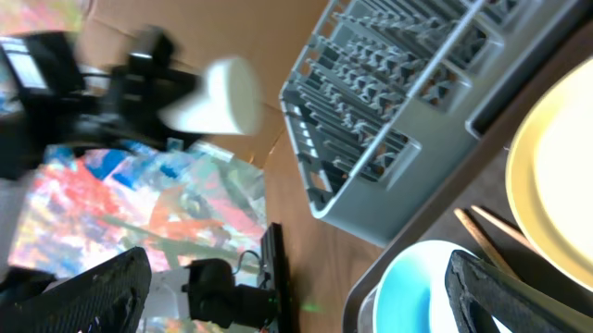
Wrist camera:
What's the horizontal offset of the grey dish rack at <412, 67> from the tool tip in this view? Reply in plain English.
It's 6.6 inches to the right.

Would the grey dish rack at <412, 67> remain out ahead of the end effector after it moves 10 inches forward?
yes

